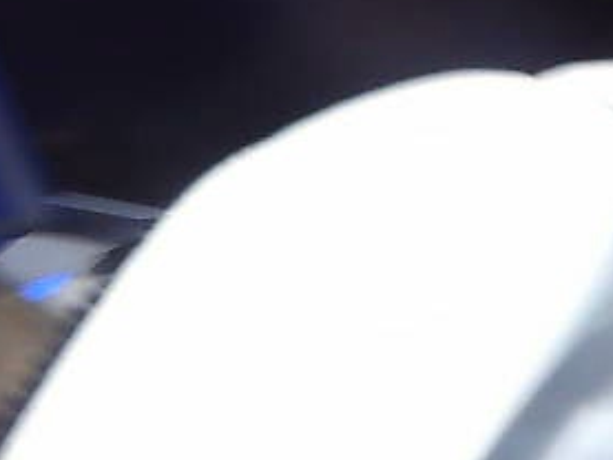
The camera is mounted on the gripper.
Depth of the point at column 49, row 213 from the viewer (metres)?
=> Looks like 0.555 metres.
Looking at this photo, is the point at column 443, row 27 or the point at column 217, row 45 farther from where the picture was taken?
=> Looks like the point at column 217, row 45.
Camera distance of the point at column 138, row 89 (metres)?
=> The camera is 0.468 metres from the point at column 138, row 89.
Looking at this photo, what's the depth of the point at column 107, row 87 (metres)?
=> The point at column 107, row 87 sits about 0.478 metres away.
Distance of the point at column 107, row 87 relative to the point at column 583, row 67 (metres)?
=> Somewhere around 0.236 metres.
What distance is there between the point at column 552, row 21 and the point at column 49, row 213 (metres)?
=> ~0.320 metres
